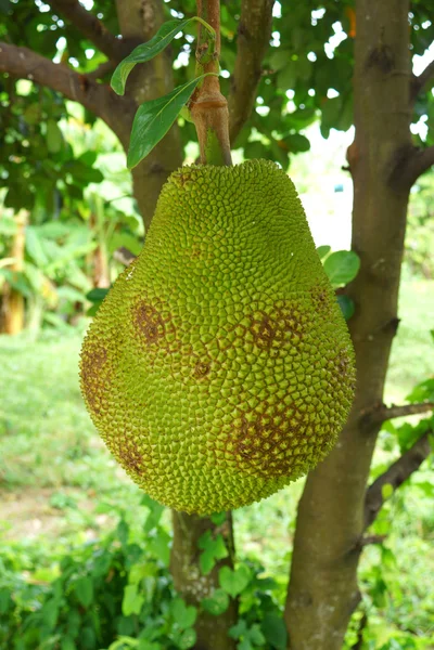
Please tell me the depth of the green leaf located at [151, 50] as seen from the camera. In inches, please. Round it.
around 43 in
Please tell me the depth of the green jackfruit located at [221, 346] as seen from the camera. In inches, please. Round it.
around 47 in
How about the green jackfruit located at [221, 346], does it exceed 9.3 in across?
yes
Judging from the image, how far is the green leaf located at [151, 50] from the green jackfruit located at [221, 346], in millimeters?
around 338 mm
